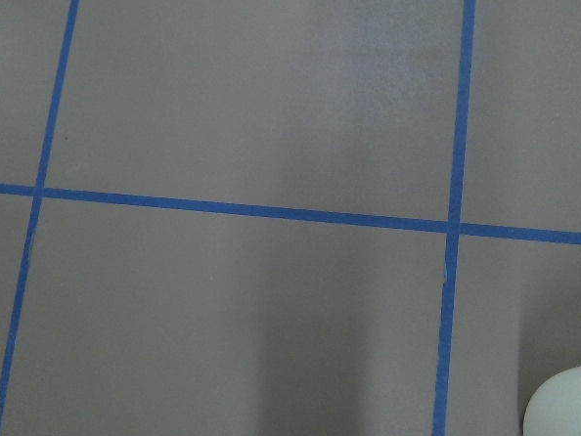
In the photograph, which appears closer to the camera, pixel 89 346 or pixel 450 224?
pixel 450 224

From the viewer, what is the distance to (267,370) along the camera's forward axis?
0.396 metres

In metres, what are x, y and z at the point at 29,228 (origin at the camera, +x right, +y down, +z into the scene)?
(-0.261, 0.010, 0.457)

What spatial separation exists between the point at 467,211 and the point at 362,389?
17.5 cm

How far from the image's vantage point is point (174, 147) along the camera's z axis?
0.440 m

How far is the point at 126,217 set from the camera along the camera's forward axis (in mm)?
439

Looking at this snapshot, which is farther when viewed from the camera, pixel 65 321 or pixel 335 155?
pixel 65 321

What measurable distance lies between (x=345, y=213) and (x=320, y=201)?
0.025 metres

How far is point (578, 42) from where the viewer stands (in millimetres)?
384

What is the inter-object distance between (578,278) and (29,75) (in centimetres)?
55.8

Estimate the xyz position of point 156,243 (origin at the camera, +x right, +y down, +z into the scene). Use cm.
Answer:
(-12.7, 2.5, 43.0)

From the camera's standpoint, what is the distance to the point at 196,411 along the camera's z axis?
0.403 metres

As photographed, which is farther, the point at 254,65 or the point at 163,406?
the point at 254,65

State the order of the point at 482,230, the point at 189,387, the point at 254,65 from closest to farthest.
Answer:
the point at 482,230 → the point at 189,387 → the point at 254,65

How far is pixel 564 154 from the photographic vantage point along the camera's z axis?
374 mm

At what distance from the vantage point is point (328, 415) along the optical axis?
0.382 m

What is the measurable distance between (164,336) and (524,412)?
0.310 metres

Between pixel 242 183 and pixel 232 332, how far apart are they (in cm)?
13.7

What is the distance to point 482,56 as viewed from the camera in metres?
0.397

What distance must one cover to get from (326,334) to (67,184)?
0.965ft

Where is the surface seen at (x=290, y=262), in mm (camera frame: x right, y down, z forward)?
(0, 40, 404)

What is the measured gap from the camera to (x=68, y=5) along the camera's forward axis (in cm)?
48.3

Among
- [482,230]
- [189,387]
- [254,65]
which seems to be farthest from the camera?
[254,65]
